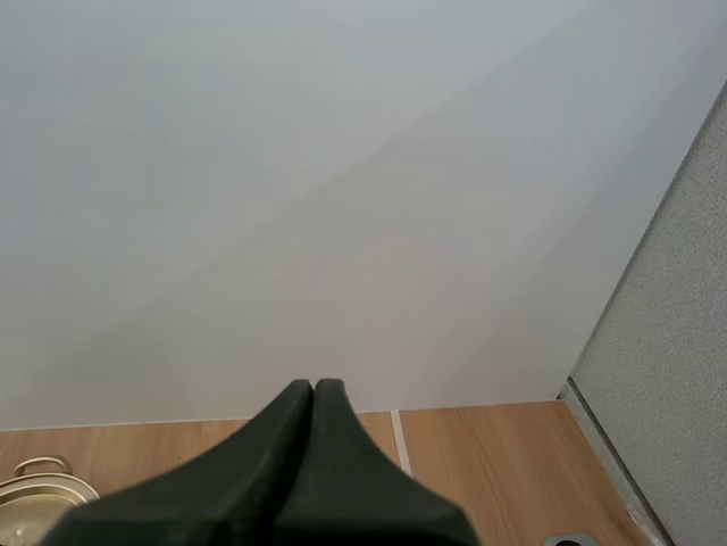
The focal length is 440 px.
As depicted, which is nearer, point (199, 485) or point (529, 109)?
point (199, 485)

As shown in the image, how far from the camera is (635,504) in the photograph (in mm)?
530

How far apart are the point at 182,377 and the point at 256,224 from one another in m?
0.25

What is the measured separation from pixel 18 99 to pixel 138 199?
0.11 metres

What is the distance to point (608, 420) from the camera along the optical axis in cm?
57.9

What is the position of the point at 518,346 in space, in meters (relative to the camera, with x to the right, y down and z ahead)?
(0.203, 0.092, 0.587)

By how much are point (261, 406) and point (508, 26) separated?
52.1 cm

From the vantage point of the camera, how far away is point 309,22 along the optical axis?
1.052ft

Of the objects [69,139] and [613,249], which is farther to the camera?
[613,249]

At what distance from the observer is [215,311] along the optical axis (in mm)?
484

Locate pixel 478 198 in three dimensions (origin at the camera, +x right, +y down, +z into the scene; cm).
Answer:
(11.1, -7.8, 43.5)

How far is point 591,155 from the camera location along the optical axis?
420mm

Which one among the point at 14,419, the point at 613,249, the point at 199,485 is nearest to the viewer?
the point at 199,485

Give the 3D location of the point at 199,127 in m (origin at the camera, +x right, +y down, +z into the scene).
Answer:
(-0.137, -0.122, 0.358)

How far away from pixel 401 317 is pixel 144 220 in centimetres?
29.3

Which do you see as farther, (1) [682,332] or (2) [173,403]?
(2) [173,403]

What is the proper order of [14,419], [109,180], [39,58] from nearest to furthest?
[39,58] < [109,180] < [14,419]

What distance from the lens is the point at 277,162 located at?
0.39 meters

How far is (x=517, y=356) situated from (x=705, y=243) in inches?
10.11

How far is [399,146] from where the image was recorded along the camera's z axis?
0.39 meters

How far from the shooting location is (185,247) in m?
0.43

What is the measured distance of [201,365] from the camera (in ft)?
1.76

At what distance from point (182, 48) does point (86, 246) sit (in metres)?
0.21
